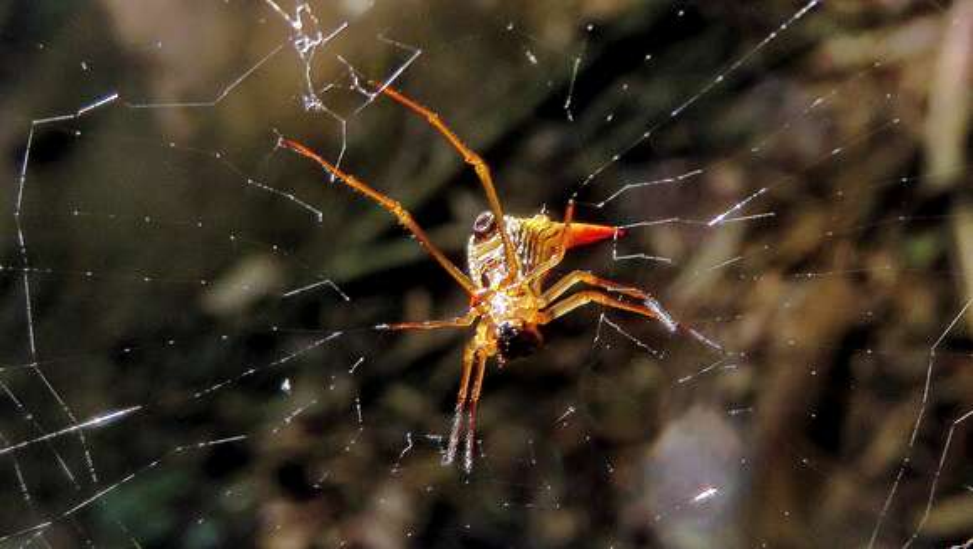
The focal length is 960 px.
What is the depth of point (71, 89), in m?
0.059
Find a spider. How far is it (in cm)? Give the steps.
Pixel: (504, 277)
Endpoints: (279, 140), (718, 348)
Size in the image = sqrt((718 - 279)^2 + (348 - 140)^2) = 486 px
True size ≈ 2.2 cm
Depth = focal length * true size / size in the image = 960 * 2.2 / 486 = 4.3 cm
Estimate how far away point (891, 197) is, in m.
0.059
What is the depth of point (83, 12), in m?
0.058
